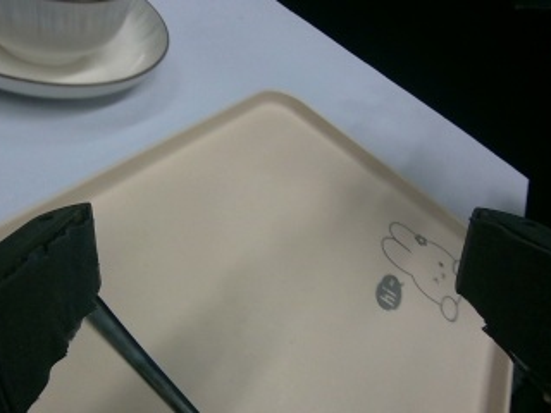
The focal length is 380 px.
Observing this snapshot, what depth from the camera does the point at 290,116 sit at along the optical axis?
13.82 inches

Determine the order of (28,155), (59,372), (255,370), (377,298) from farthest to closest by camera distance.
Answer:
(377,298), (28,155), (255,370), (59,372)

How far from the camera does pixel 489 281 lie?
0.270 feet

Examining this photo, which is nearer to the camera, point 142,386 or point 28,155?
point 142,386

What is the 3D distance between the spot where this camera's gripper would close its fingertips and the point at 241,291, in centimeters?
11.1

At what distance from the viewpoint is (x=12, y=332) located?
5.7 centimetres

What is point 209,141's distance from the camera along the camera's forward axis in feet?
0.923

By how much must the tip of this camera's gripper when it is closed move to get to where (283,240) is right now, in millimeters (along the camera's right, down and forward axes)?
(5, 15, 138)

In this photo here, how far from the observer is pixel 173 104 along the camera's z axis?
0.297 m

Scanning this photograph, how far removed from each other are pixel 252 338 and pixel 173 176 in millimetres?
116

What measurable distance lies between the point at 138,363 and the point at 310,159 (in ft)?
0.699

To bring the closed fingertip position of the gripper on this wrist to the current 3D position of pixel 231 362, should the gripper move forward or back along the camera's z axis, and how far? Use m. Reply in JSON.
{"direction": "forward", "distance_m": 0.073}

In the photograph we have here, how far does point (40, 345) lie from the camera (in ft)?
0.209

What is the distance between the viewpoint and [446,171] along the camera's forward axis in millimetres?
413

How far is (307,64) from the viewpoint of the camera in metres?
0.442

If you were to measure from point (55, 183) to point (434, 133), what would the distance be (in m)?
0.410

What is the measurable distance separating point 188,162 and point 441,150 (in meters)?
0.308

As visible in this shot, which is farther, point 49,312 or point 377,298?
point 377,298

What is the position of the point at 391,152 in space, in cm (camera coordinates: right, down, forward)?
(11.6, -5.5, 39.0)

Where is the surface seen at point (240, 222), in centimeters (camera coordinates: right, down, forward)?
(-2.4, 1.1, 24.5)

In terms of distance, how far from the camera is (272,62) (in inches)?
16.13

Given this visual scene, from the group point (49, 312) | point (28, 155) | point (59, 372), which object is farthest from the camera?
point (28, 155)

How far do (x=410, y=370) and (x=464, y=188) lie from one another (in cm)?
23.9

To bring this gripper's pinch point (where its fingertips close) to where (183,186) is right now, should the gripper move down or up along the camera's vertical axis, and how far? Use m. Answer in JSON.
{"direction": "up", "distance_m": 0.021}

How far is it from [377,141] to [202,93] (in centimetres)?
18.5

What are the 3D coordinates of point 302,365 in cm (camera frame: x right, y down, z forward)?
(1.4, 8.5, 20.2)

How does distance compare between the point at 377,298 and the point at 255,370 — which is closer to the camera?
the point at 255,370
